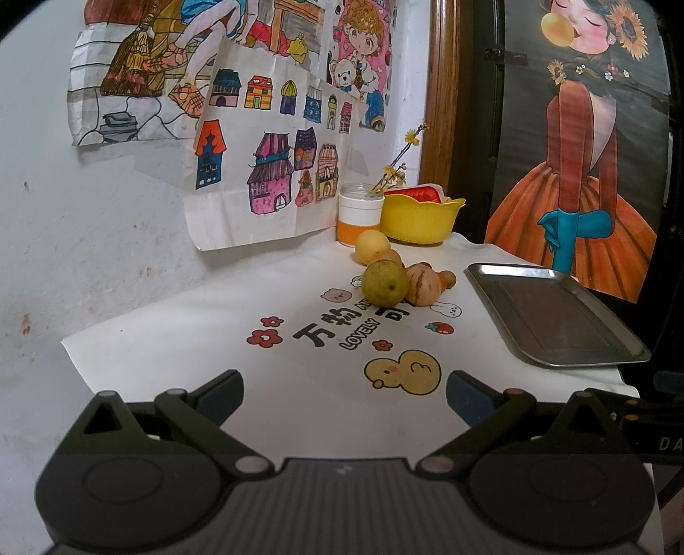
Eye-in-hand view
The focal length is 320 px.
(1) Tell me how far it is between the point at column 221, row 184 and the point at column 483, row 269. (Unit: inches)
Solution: Roughly 16.6 inches in a straight line.
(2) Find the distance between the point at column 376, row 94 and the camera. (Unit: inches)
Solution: Around 22.3 inches.
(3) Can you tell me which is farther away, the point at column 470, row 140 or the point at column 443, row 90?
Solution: I'd go with the point at column 470, row 140.
